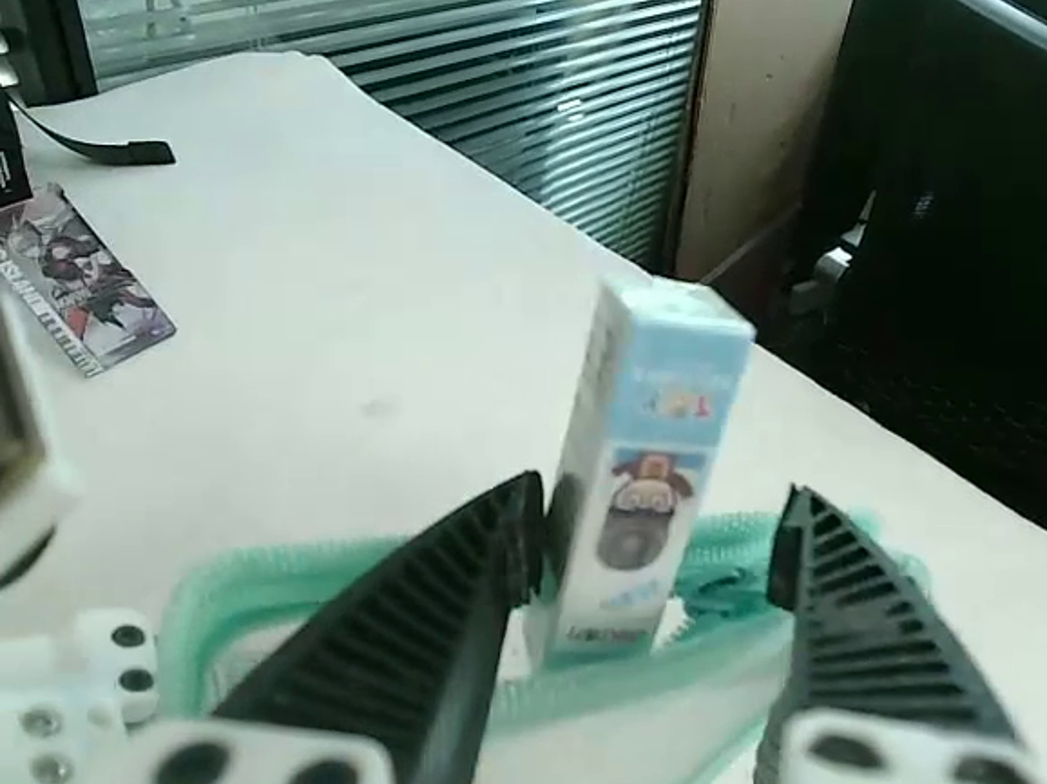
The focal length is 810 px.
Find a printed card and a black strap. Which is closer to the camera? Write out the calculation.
Printed card: at (75, 283), depth ≈ 41.4 cm
Black strap: at (98, 151), depth ≈ 50.2 cm
Comparison: 41.4 < 50.2
Closer to the camera: printed card
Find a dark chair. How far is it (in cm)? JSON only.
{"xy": [1017, 210], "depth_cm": 57.8}
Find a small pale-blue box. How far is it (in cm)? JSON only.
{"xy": [654, 410], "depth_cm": 11.9}
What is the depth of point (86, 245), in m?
0.43
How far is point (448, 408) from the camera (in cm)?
41.6
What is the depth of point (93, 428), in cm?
37.0
